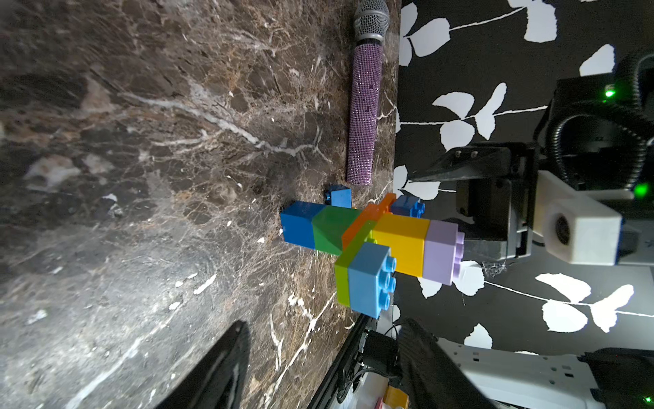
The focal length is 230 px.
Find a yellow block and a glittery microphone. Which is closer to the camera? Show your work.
Yellow block: pixel (398, 232), depth ≈ 18.0 cm
Glittery microphone: pixel (371, 17), depth ≈ 30.3 cm
Comparison: 18.0 < 30.3
Closer to the camera: yellow block
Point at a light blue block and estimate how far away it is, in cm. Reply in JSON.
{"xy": [371, 269], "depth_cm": 14.5}
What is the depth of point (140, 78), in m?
0.123
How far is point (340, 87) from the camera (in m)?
0.320
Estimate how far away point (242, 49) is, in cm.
17.7
